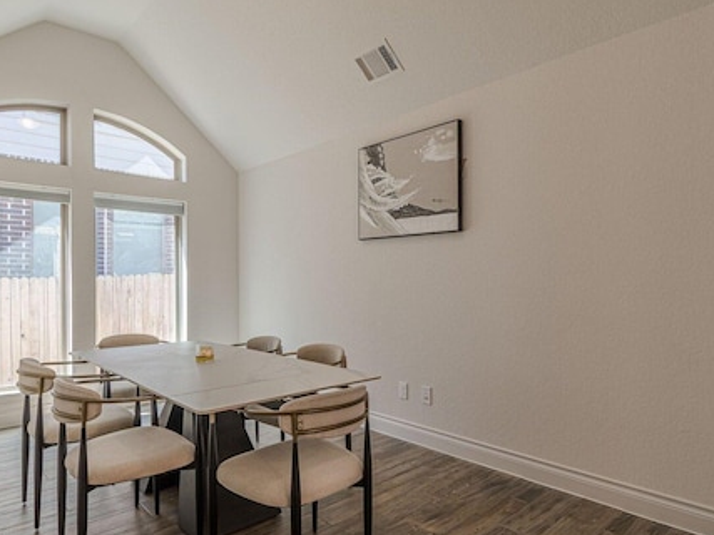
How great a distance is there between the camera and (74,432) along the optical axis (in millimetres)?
2364

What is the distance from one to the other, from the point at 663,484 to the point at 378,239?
242 cm

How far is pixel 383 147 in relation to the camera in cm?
372

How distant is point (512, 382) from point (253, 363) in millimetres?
1625

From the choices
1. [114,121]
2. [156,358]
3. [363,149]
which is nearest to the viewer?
[156,358]

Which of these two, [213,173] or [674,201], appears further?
[213,173]

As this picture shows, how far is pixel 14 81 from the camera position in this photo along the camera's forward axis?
4020 mm

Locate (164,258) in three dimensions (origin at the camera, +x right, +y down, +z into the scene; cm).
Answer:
(-208, -9, 507)

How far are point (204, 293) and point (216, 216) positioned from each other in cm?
87

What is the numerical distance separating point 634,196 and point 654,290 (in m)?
0.50

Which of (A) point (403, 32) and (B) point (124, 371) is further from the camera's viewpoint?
(A) point (403, 32)

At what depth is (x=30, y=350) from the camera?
415 centimetres

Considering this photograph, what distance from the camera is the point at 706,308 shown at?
7.41 ft

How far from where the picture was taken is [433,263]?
11.3ft

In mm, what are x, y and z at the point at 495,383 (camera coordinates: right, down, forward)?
(910, 766, 3062)

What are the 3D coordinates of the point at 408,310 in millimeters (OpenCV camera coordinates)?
(401, 335, 3629)

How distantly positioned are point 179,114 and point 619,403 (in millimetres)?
4749

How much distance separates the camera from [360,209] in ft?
12.9

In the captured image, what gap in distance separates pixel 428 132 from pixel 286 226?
1.93m

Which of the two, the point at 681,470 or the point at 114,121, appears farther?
the point at 114,121

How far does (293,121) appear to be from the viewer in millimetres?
4284

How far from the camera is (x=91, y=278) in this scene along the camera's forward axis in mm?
4353

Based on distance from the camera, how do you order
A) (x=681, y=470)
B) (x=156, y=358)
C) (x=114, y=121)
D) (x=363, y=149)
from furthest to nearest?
(x=114, y=121)
(x=363, y=149)
(x=156, y=358)
(x=681, y=470)
